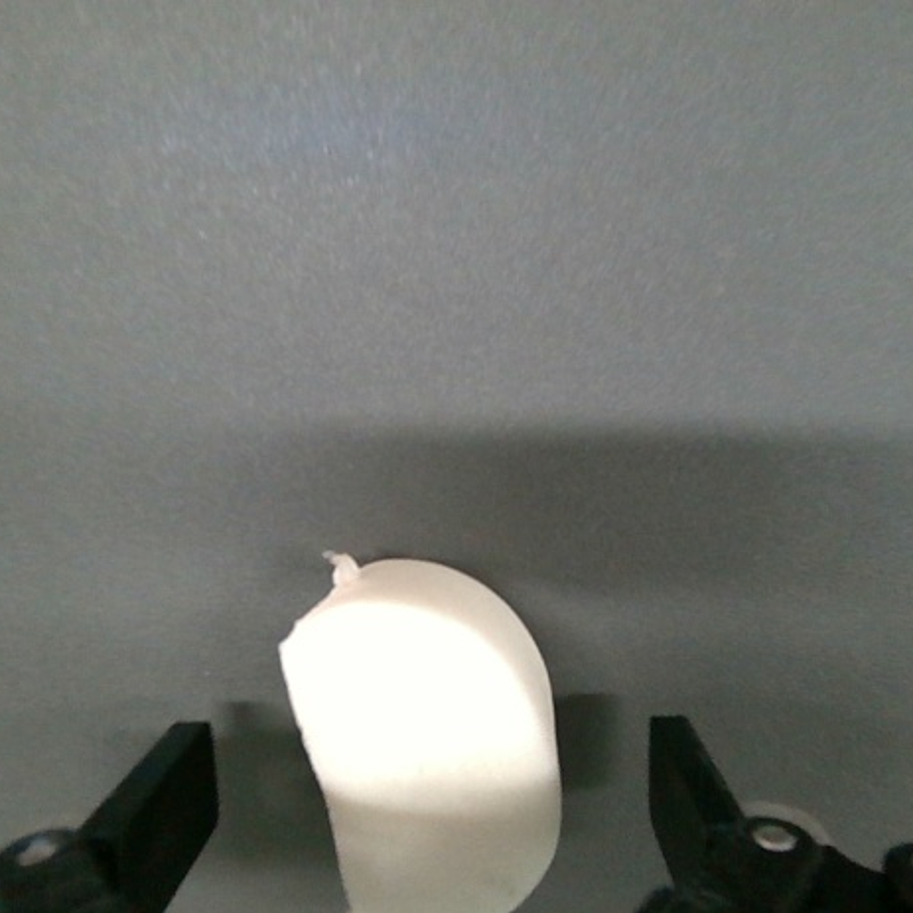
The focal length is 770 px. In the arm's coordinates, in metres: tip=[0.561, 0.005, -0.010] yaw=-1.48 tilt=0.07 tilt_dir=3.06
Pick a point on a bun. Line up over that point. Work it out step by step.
Bun: at (428, 740)
Going straight down, the gripper lands at: (435, 770)
Gap right in the image: about 0.002 m
Gap up in the image: about 0.025 m
Image right, in the arm's axes = (cos(yaw), sin(yaw)) = (cos(-1.48), sin(-1.48)) = (0.091, -0.996)
Image up, in the arm's axes = (-sin(yaw), cos(yaw)) = (0.996, 0.091)
Move = gap right * image right + gap up * image up = 0.002 * (0.091, -0.996) + 0.025 * (0.996, 0.091) = (0.025, 0.000) m
Goal = tip + move = (0.561, 0.005) + (0.025, 0.000) = (0.586, 0.005) m
Distance to move = sqrt(0.025^2 + 0.000^2) = 0.025 m
Lined up to begin with (within 0.02 m)? 0.025 >= 0.02, so no
